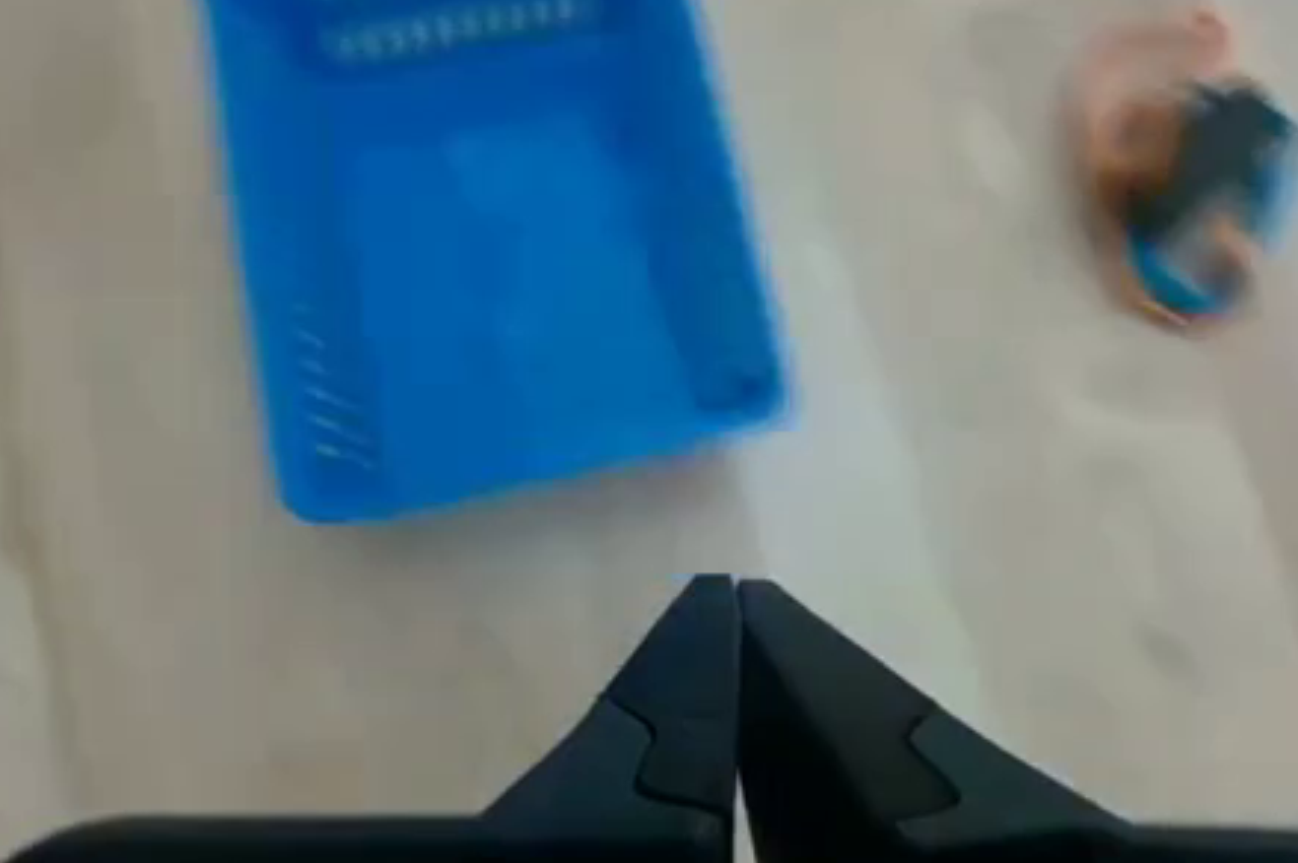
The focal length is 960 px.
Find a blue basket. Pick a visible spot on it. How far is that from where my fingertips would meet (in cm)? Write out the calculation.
Where the fingertips would meet: pixel (744, 615), depth: about 10.9 cm
Blue basket: pixel (507, 297), depth: about 27.3 cm
Ahead = object depth - fingertip depth = 27.3 - 10.9 = 16.4 cm
Right of the fingertips: about -5.2 cm
Down from the fingertips: about -6.3 cm
Distance = sqrt(ahead^2 + right^2 + down^2) = sqrt(16.4^2 + (-5.2)^2 + (-6.3)^2) = 18.3 cm
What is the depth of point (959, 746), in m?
0.067
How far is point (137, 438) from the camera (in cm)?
26.3
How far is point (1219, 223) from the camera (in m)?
0.269
